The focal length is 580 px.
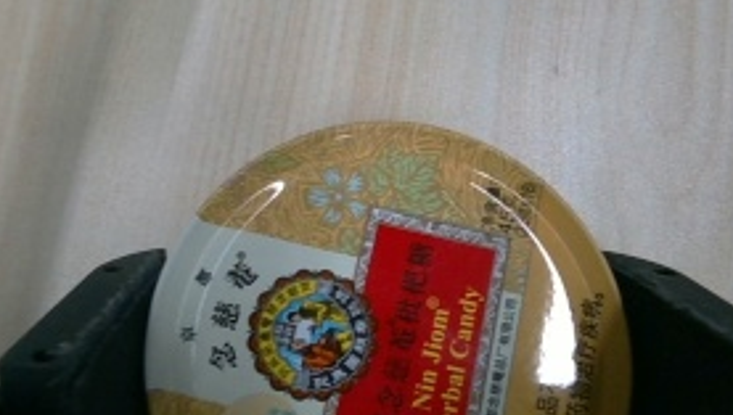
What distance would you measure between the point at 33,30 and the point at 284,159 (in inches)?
2.97

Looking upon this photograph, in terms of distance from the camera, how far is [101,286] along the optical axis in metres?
0.077

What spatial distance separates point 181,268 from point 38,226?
0.050 meters

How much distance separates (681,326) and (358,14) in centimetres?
8.3

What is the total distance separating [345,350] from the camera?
82mm

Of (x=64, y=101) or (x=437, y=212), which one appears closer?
(x=437, y=212)

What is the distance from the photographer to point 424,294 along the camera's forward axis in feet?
0.278

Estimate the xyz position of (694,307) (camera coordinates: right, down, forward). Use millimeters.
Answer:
(42, 13, 75)

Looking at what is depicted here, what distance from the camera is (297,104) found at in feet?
0.378

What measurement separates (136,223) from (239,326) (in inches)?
1.76

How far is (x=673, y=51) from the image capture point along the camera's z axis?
125 millimetres

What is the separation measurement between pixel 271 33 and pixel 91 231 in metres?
0.053

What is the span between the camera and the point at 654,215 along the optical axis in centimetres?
11.6

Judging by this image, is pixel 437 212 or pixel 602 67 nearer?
pixel 437 212

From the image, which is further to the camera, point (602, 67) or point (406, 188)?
point (602, 67)

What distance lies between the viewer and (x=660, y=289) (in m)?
0.080

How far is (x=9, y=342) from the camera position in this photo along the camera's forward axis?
3.89 inches

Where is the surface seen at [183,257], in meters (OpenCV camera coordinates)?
(-0.024, 0.006, 0.073)

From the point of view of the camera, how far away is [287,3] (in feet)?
0.396

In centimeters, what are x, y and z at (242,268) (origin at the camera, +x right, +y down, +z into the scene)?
(-1.6, 0.8, 7.2)

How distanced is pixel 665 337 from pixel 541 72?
62 mm
